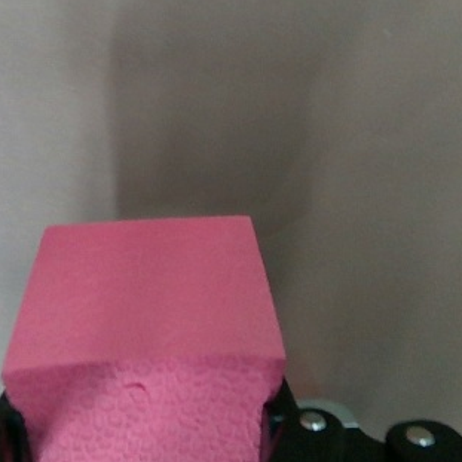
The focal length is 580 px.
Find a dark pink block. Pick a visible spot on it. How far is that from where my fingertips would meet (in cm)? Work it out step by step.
Where the fingertips would meet: at (152, 364), depth: about 16.4 cm
Dark pink block: at (143, 369), depth: about 11.9 cm
Forward = object depth - fingertip depth = 11.9 - 16.4 = -4.5 cm
Right of the fingertips: about 0.1 cm
Down from the fingertips: about -1.6 cm
Distance = sqrt(forward^2 + right^2 + down^2) = sqrt((-4.5)^2 + 0.1^2 + (-1.6)^2) = 4.8 cm
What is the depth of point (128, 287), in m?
0.139
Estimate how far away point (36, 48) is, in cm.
19.9
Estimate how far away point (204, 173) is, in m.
0.230
